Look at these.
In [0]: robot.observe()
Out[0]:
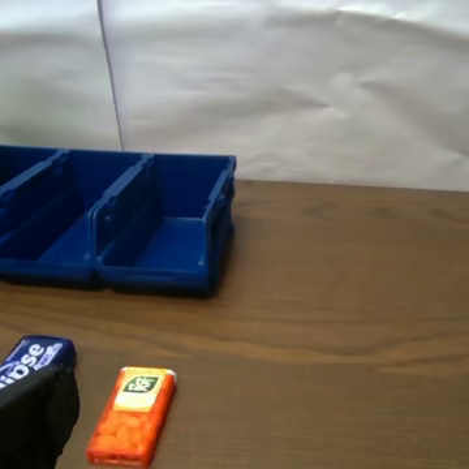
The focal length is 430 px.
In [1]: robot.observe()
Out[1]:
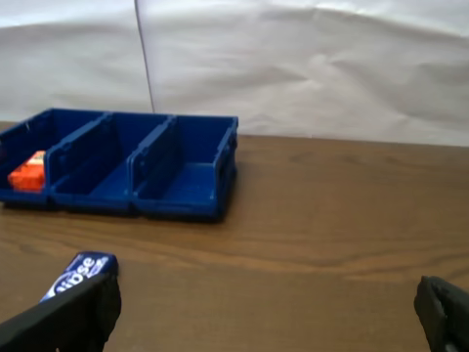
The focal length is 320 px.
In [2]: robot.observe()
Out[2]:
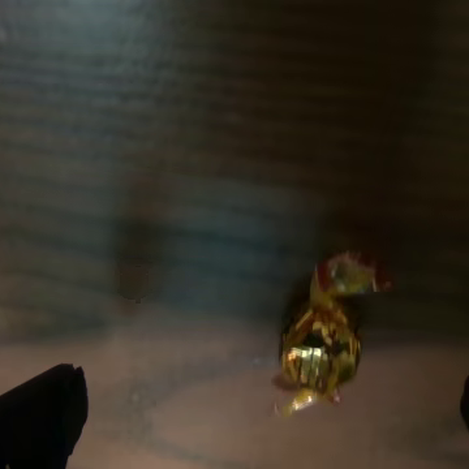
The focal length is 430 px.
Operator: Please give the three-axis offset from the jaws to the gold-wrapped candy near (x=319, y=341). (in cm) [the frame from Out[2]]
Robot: That's 0.9cm right, 0.6cm up and 0.3cm forward.
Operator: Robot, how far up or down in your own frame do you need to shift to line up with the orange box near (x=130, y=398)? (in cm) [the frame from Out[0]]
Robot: Estimate: 14.8cm down.
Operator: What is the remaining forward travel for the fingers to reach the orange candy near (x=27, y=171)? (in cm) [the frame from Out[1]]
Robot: Approximately 27.6cm.
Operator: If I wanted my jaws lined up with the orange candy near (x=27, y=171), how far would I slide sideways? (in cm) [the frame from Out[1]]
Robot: Something like 31.0cm left.
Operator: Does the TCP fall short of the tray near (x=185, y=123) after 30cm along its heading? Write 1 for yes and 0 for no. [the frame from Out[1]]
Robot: 1
